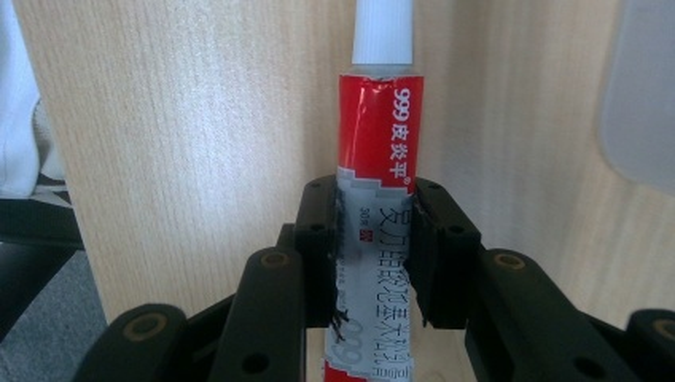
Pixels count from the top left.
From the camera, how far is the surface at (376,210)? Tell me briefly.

Estimated at 8.7 cm.

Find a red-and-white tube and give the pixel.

(381,136)

